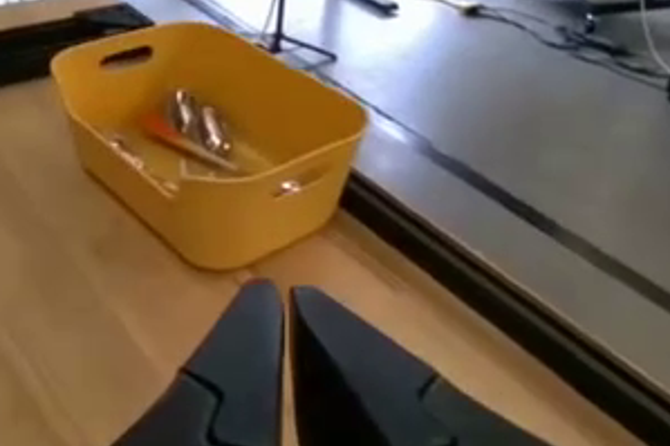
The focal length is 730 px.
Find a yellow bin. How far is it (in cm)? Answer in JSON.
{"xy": [240, 216], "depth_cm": 41.8}
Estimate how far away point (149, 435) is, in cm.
6.2
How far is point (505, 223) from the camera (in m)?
1.920
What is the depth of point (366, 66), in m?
2.663
